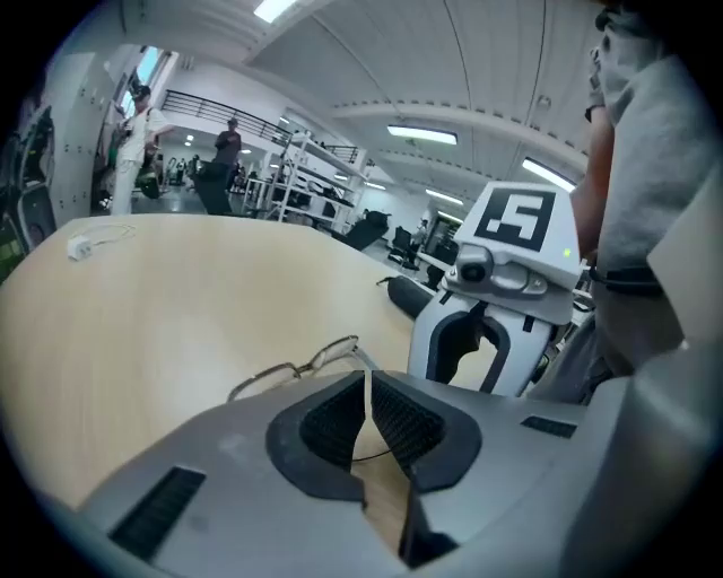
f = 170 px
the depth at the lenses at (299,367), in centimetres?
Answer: Around 15.6 centimetres.
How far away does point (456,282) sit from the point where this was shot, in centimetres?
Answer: Around 13.8 centimetres.
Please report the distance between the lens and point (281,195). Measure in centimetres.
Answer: Around 309.2 centimetres.
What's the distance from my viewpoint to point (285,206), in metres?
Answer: Around 2.682 metres.
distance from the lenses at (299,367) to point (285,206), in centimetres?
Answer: Around 324.6 centimetres.
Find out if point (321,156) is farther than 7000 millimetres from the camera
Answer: Nope.
